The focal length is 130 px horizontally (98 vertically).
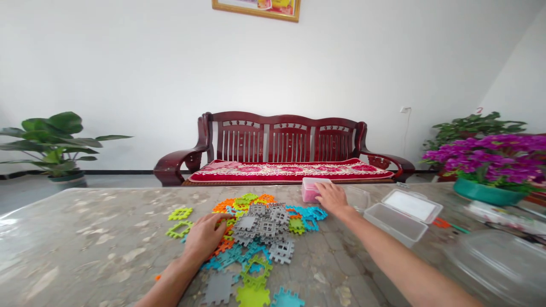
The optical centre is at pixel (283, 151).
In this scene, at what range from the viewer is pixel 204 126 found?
123.1cm

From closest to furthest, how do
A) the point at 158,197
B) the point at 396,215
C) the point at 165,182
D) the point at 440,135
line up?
the point at 396,215, the point at 158,197, the point at 165,182, the point at 440,135

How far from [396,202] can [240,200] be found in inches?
20.85

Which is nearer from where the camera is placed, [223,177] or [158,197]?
[158,197]

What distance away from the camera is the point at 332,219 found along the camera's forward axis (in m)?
0.46

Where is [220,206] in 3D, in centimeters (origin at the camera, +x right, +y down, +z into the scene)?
(-21.6, 24.9, 45.8)

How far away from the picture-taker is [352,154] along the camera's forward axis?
155.3cm

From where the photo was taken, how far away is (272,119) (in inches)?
52.87

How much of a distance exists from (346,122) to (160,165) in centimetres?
171.9

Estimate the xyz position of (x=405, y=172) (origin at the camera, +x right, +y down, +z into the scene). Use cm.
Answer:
(96.8, 22.2, 106.8)

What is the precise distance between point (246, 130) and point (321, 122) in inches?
31.24

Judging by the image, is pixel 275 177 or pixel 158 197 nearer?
pixel 158 197

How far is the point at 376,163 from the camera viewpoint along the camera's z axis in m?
1.34

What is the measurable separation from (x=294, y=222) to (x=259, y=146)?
107.6 cm

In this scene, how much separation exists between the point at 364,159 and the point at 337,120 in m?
0.65

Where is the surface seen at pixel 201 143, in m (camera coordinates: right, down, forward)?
(-0.767, -0.105, 1.253)

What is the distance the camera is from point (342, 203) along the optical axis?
399 mm

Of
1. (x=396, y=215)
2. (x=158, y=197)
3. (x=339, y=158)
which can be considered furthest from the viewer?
(x=339, y=158)

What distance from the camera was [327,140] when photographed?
1.50 metres

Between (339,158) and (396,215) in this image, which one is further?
(339,158)

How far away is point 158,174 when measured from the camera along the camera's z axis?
2.637 feet

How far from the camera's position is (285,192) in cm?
59.5

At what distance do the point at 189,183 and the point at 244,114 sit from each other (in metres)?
0.92
